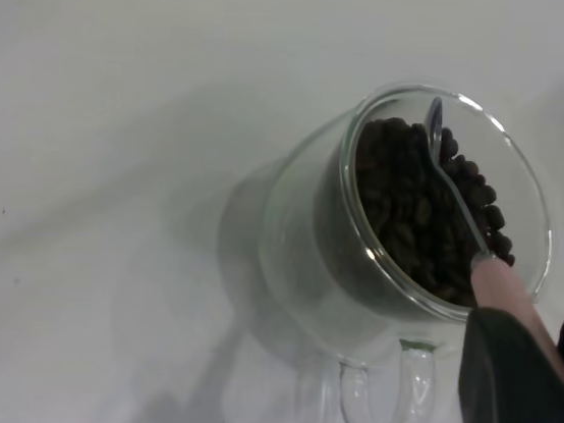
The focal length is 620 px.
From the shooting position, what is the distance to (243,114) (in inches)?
11.31

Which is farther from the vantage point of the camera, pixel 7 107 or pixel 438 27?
pixel 438 27

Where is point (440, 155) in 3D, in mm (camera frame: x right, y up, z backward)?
(59, 21, -231)

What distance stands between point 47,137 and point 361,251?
13.1 cm

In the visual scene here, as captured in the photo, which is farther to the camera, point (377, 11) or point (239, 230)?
point (377, 11)

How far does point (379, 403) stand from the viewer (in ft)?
0.850

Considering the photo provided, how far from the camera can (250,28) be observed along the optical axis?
0.310m

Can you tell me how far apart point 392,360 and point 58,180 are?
156 millimetres

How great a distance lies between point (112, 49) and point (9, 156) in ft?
0.220

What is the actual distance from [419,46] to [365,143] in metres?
0.175

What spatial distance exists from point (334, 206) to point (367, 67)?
153mm

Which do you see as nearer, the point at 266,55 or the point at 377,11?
the point at 266,55

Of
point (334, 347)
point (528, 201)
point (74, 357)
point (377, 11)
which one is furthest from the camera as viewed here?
point (377, 11)

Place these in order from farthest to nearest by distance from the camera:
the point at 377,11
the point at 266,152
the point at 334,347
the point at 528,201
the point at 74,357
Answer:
the point at 377,11
the point at 266,152
the point at 334,347
the point at 528,201
the point at 74,357

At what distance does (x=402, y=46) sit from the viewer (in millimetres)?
355

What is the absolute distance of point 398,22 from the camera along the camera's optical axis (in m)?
0.361

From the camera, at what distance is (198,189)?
0.859ft

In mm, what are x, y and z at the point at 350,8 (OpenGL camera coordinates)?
(38, 113, -348)

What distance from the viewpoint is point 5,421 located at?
0.656 feet

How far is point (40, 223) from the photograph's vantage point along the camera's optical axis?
228 millimetres

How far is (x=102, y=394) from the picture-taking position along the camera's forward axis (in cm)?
21.5

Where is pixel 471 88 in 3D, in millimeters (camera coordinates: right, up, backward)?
(112, 73, -367)

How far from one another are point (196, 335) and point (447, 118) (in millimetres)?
127
